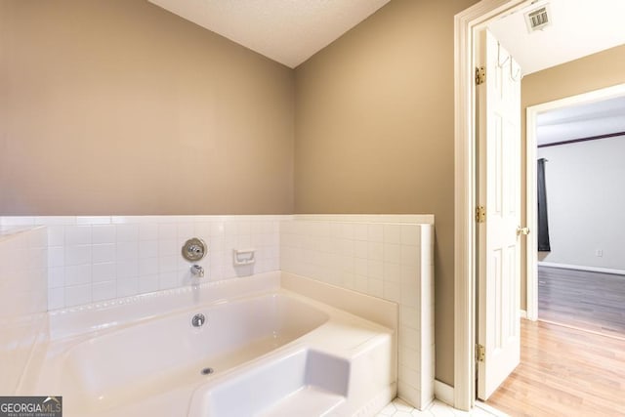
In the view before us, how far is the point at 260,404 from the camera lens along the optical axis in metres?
1.00

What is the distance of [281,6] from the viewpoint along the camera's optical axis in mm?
1706

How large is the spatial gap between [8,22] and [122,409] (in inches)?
75.1

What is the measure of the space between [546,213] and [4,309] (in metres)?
6.78

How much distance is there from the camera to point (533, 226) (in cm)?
245

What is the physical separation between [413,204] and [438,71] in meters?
0.76

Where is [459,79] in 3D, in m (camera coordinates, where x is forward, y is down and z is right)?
(1.35, -0.68, 0.78)

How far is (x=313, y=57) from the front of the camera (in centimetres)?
224

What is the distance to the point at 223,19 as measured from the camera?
1.83 meters

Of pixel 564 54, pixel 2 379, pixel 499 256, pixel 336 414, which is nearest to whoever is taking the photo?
pixel 2 379

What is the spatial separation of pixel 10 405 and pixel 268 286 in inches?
60.6

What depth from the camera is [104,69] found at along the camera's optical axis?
5.01ft

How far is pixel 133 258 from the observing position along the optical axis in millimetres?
1580

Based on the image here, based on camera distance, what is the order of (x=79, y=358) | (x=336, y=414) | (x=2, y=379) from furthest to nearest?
1. (x=79, y=358)
2. (x=336, y=414)
3. (x=2, y=379)

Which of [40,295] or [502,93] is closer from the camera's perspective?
[40,295]

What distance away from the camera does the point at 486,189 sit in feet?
4.55

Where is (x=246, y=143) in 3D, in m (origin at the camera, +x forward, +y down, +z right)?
(2.14, -0.55, -0.55)

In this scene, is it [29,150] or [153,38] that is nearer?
[29,150]

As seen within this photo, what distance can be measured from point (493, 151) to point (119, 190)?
2.23 meters

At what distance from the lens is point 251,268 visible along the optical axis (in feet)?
6.89

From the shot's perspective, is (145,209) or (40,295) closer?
(40,295)

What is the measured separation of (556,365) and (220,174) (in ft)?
8.93

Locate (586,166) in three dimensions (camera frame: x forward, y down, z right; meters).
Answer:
(4.49, -0.74, 4.83)
